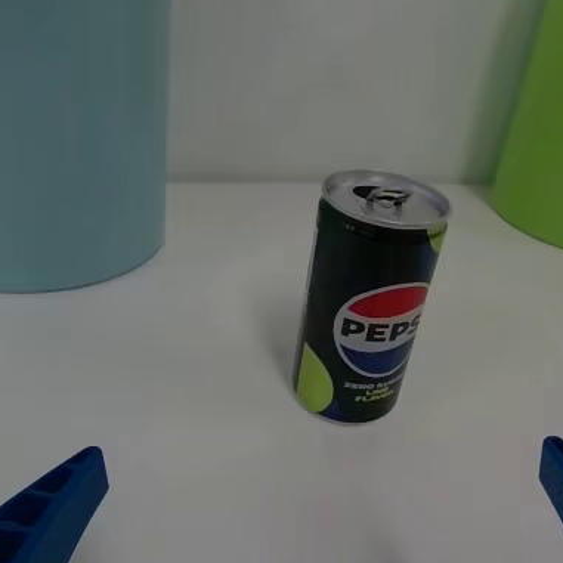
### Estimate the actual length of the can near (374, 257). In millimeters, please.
112

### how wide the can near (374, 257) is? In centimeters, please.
4.8

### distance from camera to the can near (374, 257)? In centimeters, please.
21.7

